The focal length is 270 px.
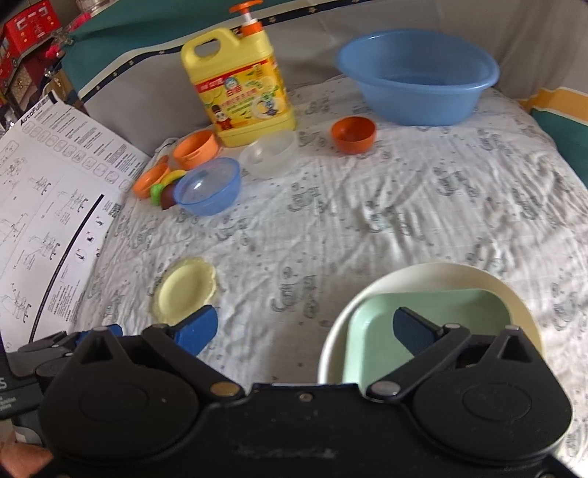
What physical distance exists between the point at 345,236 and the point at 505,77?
1.708ft

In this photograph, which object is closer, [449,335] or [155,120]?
[449,335]

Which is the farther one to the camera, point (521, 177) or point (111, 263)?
point (111, 263)

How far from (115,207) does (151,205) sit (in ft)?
0.621

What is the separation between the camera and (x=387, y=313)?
0.722 feet

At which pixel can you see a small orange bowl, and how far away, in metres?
(352, 134), 0.380 metres

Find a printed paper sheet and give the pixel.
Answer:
(47,206)

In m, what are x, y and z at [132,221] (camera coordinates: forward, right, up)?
(0.448, -0.330, 0.040)

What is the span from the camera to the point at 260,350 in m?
0.239

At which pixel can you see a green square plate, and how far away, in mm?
[433,312], 206 mm

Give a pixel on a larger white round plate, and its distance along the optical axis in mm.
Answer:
(433, 274), 220 mm

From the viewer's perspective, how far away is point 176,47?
462 millimetres

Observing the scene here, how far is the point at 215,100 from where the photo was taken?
1.323 feet

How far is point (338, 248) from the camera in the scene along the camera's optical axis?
0.941 ft

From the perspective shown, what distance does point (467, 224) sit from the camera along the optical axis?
254 mm

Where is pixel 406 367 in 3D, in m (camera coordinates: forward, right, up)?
(0.063, 0.027, -0.033)

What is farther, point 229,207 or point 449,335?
point 229,207

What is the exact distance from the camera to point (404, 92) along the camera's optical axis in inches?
12.04

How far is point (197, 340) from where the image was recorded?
0.104 meters

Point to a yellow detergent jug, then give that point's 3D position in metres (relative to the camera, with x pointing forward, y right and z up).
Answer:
(242, 92), at (0.391, -0.101, 0.246)

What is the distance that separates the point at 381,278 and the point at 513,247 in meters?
0.149

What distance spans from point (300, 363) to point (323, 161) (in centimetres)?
27.6

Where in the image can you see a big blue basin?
(419, 73)
